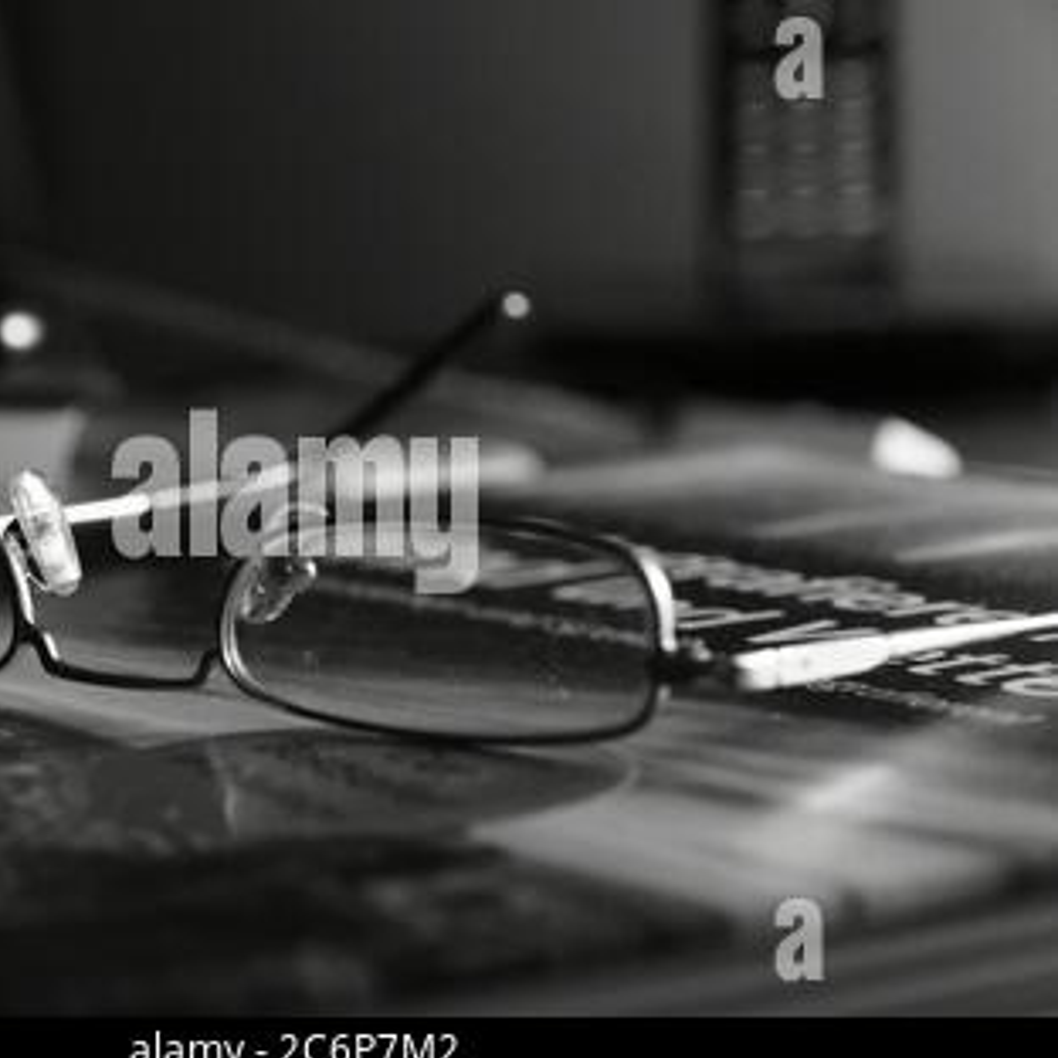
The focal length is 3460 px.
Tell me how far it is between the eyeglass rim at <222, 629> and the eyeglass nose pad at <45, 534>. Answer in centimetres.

~4.1 centimeters.

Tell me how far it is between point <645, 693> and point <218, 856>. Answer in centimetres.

~6.1 centimeters.

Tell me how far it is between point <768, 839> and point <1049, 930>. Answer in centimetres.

~2.9 centimeters.

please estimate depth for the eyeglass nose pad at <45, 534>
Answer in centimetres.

~44.0 centimeters.

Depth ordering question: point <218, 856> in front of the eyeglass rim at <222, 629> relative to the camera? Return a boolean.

True

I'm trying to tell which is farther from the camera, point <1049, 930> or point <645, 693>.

Point <645, 693>.

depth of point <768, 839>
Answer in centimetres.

~33.8 centimeters.

